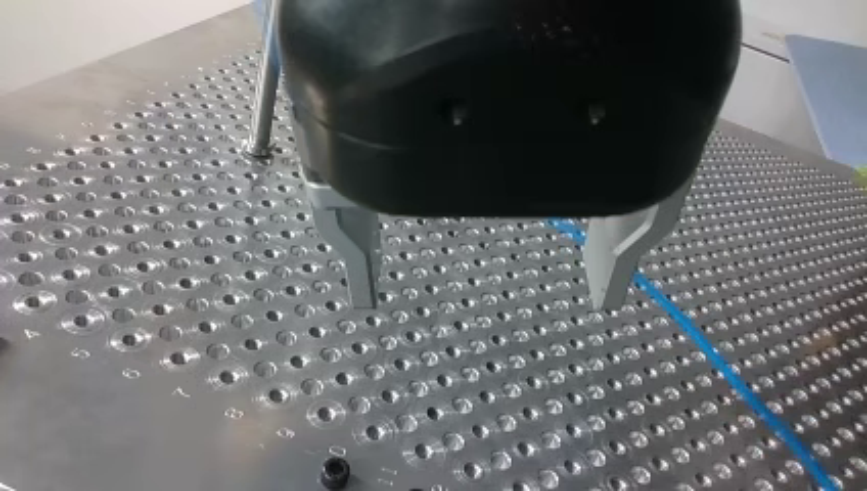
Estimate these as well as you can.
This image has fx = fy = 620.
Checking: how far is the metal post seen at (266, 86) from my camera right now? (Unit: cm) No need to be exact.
About 35 cm
